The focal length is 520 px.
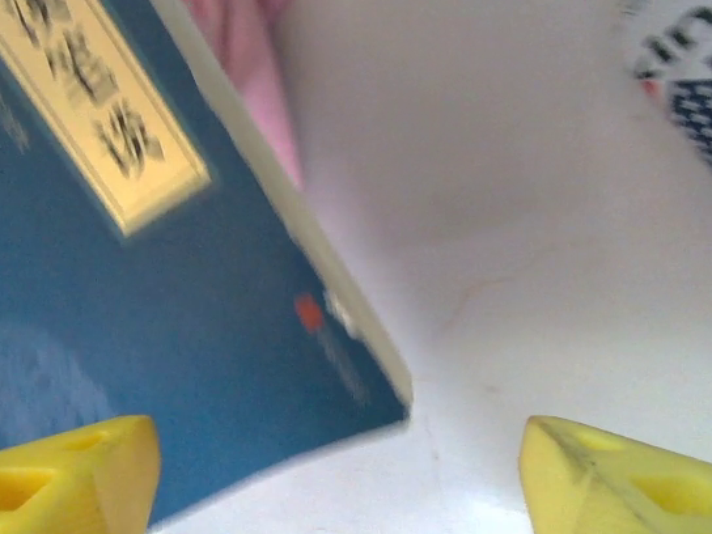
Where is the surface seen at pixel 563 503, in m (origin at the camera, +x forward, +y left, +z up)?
(0.080, -0.032, -0.036)

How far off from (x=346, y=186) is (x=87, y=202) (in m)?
0.151

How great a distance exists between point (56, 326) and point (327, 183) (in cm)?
15.9

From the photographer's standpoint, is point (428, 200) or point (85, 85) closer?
point (85, 85)

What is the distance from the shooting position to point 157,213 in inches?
4.71

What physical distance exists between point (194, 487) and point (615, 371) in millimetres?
141

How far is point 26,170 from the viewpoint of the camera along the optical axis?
0.122 meters

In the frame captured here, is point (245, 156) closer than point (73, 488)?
No

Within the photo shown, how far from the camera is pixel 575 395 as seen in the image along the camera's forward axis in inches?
7.43

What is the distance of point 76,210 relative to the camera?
0.123m

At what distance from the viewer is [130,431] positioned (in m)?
0.082

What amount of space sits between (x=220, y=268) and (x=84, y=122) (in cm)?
4.7

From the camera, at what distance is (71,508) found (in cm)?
6.5

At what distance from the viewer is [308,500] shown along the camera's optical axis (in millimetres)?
294

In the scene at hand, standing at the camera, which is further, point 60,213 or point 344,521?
point 344,521

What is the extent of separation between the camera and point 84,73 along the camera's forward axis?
4.49 inches

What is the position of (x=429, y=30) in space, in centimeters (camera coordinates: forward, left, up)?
(21.8, -3.1, 10.1)
